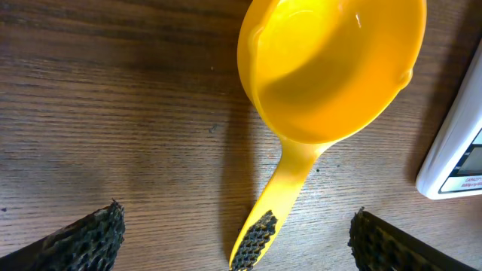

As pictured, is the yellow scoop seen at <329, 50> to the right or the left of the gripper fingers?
Right
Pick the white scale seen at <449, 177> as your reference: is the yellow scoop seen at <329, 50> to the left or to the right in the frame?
Left
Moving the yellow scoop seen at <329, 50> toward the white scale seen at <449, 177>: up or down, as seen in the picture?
Down
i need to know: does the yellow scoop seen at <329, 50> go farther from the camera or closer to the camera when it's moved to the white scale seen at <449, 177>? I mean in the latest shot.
Farther
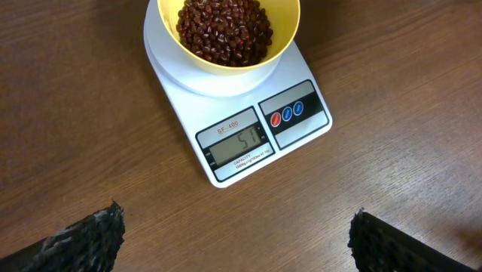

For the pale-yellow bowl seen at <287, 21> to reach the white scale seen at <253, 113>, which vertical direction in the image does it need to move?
Down
